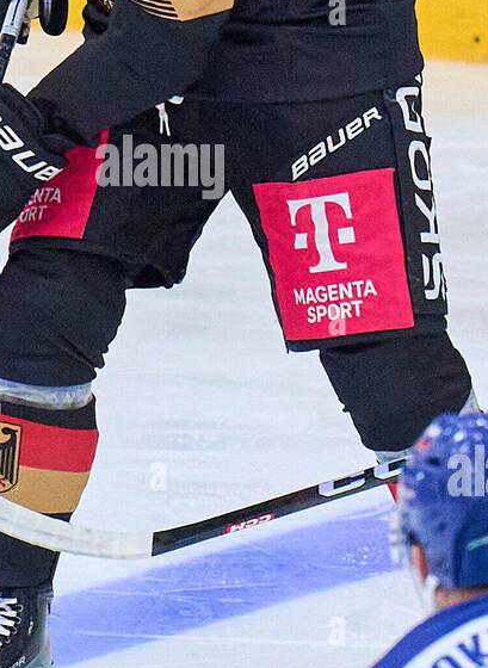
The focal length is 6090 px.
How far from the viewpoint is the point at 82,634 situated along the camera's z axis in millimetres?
7322

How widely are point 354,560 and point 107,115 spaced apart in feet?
5.71

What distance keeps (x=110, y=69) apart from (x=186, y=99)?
384 mm

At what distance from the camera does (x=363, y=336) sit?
6457mm

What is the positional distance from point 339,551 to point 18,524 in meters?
1.74

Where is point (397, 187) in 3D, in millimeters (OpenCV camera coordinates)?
(165, -156, 6517)

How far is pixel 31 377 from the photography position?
656 cm

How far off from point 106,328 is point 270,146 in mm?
275

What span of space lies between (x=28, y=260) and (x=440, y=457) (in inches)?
106

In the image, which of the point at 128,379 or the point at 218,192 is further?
the point at 128,379

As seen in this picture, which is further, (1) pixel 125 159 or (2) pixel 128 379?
(2) pixel 128 379

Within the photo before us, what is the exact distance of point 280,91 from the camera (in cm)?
652

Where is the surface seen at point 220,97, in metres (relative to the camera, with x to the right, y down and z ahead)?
(-0.03, -0.26, 6.60)

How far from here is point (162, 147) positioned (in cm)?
659

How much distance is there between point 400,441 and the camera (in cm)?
649

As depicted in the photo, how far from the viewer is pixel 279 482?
8577 millimetres

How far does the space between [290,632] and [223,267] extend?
3.70 meters

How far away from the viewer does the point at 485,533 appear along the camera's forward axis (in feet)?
12.6

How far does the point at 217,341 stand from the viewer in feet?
33.0

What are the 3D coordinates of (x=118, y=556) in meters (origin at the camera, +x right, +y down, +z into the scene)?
(-0.13, 0.23, 6.23)
